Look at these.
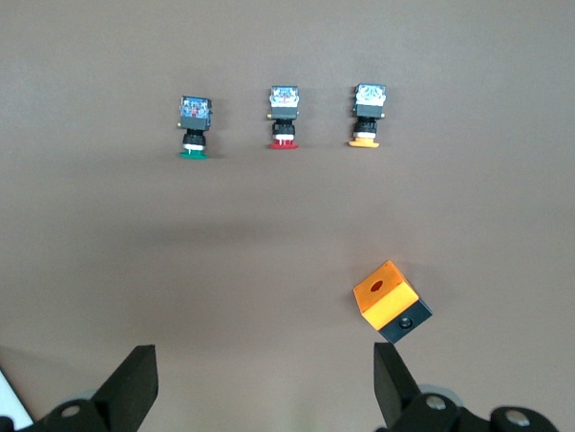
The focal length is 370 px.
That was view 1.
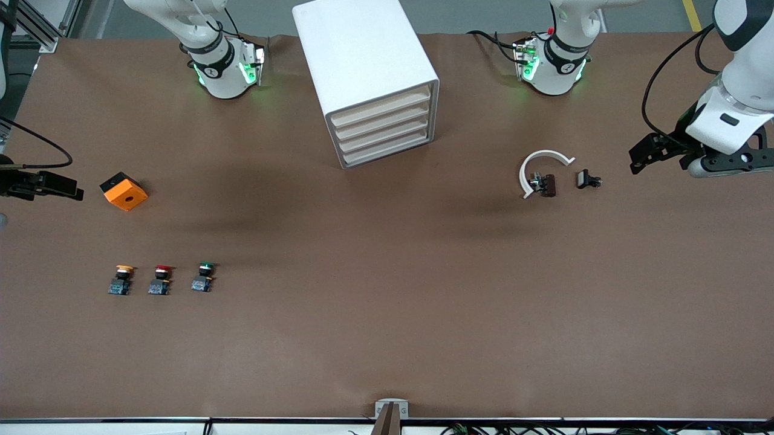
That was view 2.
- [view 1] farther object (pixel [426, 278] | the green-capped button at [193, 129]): pixel [426, 278]
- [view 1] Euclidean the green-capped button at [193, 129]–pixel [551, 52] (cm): 46.5
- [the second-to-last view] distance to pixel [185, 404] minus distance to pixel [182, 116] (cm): 15.5
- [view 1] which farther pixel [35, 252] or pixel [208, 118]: pixel [35, 252]
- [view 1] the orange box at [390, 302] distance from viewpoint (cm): 48.1
